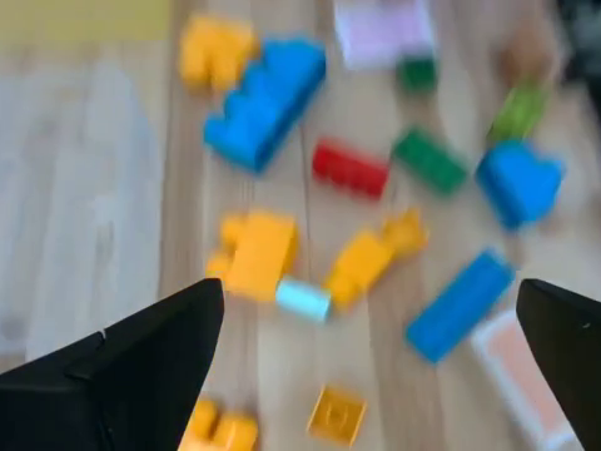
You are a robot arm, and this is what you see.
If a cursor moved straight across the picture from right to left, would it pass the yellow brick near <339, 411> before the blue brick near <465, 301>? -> no
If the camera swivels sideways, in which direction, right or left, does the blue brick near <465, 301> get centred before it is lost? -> right
